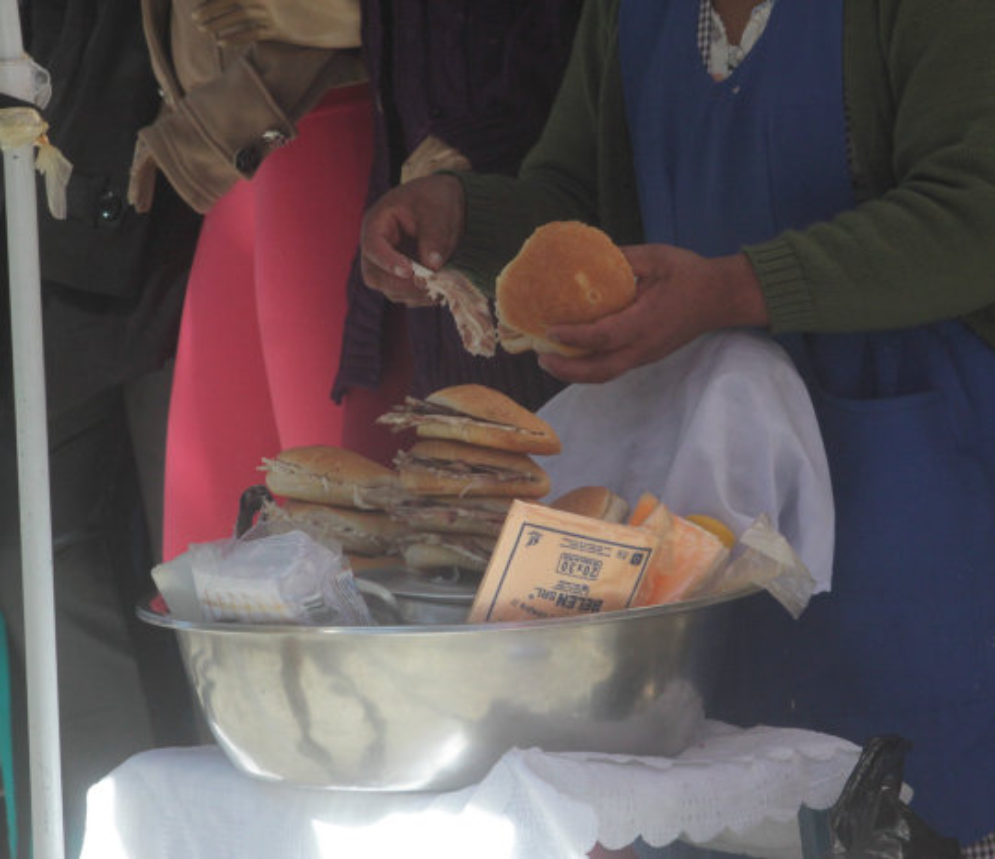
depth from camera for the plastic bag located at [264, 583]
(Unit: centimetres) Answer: 148.9
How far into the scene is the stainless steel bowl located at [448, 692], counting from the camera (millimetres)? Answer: 1481
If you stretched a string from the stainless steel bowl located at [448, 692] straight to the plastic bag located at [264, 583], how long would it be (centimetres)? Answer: 15.6
